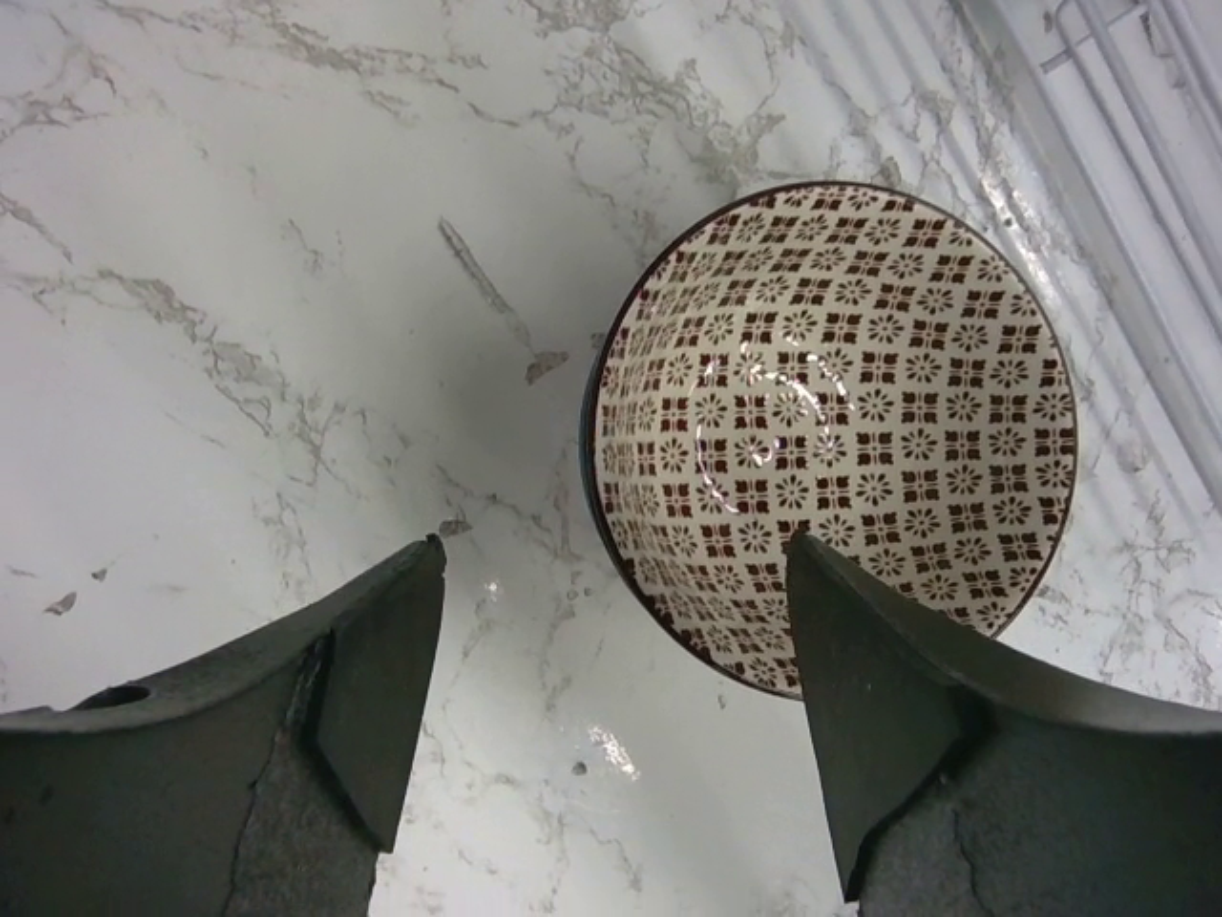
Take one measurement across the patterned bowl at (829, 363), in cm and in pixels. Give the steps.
Physical size ~ 11.6 cm
Edge pixels: (590, 504), (1060, 355)
Apparent size = sqrt((1060 - 590)**2 + (504 - 355)**2) = 493 px
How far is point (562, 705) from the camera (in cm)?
25.5
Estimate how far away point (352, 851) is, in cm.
9.9
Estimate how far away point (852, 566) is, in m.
0.124
